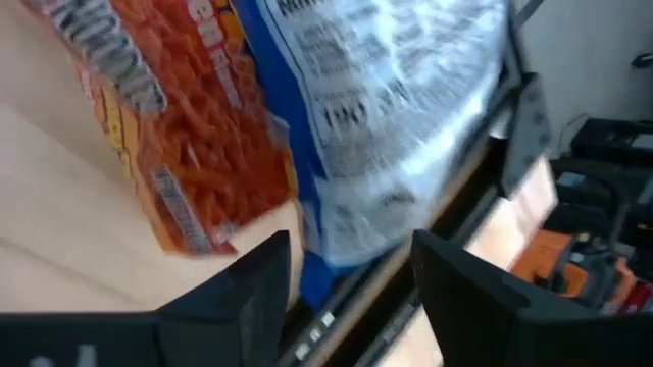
What distance is the orange packet at (174,133) from the camera at in cm? Digits only.
8.9
What distance is the point at (640,195) from the camera at in cm? Digits only.
179.6
What distance is the point at (340,58) from the camera at in cm? Digits only.
8.0
What distance is the point at (155,153) from the camera at in cm? Digits only.
9.0
What distance is the point at (324,132) from the camera at in cm? Digits only.
8.8
What distance is the point at (258,105) from the camera at in cm? Digits only.
9.7
If you measured from the camera, would the point at (634,56) or the point at (51,269) be closer?
point at (51,269)
